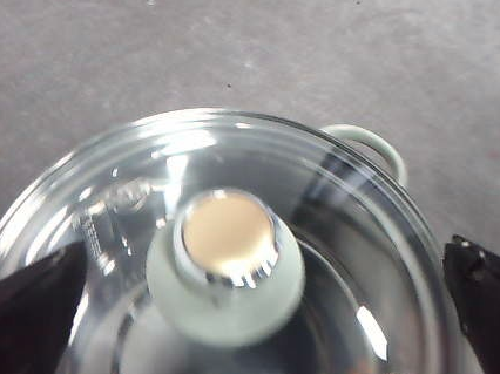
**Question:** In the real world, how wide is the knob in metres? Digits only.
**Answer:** 0.067

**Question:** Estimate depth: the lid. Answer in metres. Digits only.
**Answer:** 0.336

